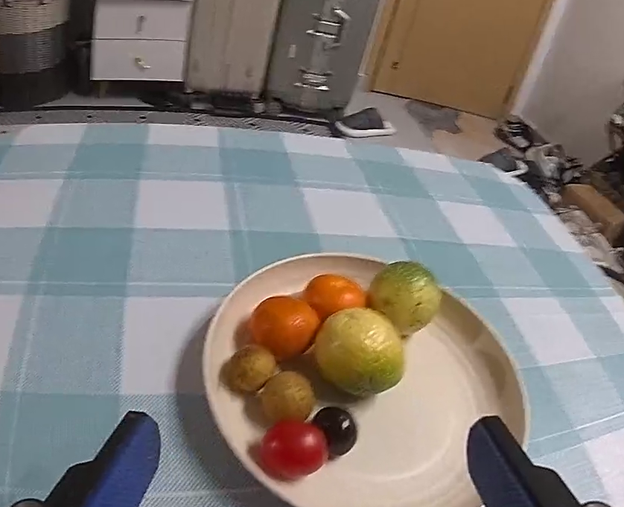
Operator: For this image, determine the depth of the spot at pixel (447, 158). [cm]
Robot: About 60 centimetres
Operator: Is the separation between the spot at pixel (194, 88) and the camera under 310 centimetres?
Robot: Yep
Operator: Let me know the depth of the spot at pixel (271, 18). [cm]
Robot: About 148 centimetres
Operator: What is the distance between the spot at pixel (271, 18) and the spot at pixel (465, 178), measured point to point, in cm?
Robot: About 123 centimetres
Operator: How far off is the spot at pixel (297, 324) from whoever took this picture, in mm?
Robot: About 260 millimetres
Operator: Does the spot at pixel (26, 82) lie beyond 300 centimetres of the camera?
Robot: Nope
